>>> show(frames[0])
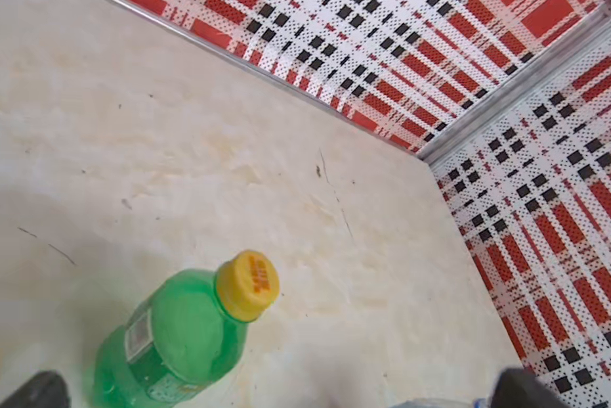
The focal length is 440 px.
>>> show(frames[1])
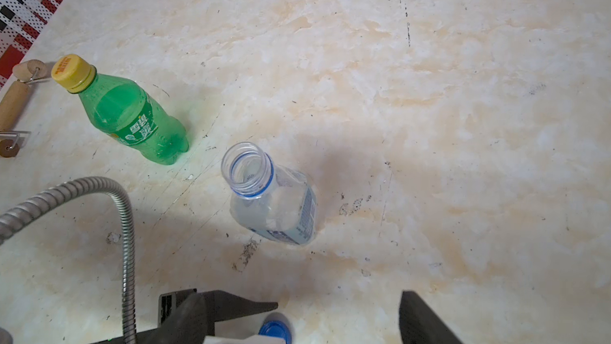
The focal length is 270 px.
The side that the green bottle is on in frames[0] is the left.
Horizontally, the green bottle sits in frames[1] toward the left.
